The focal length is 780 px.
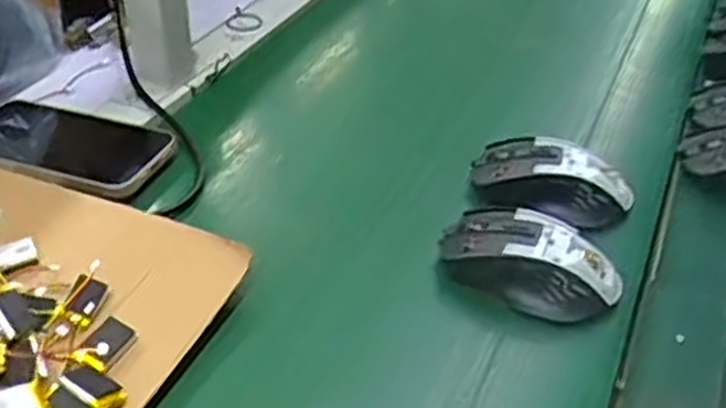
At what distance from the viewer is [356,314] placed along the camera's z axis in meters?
0.603

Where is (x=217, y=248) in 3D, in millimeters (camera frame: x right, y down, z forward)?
(-92, 28, 492)

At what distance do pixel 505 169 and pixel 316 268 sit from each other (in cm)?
16.2

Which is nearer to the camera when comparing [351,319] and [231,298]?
[231,298]

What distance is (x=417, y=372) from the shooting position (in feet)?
2.011

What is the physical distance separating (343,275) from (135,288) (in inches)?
6.88

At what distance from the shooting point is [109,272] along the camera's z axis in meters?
0.468

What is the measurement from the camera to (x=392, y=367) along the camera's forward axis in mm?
618

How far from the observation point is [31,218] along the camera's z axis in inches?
19.82

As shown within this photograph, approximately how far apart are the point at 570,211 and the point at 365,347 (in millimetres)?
192

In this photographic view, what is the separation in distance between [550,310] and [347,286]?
16.8 centimetres

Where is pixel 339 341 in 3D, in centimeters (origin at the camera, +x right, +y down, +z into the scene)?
(-1.9, 10.9, 61.6)

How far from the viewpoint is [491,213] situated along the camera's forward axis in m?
0.538

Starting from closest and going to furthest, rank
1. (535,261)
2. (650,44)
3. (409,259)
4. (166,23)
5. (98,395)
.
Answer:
(98,395) → (535,261) → (409,259) → (166,23) → (650,44)

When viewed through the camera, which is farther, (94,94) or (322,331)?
(94,94)

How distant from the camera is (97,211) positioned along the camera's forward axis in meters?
0.514

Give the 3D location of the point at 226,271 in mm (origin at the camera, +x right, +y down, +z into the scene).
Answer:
(-84, 42, 478)

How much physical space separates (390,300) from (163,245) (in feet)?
0.598

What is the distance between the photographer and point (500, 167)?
22.99 inches

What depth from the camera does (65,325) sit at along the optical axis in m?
0.439

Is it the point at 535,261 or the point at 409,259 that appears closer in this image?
the point at 535,261

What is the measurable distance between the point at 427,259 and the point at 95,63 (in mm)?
392

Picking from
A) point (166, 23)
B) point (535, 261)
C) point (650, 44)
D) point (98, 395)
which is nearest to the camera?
point (98, 395)
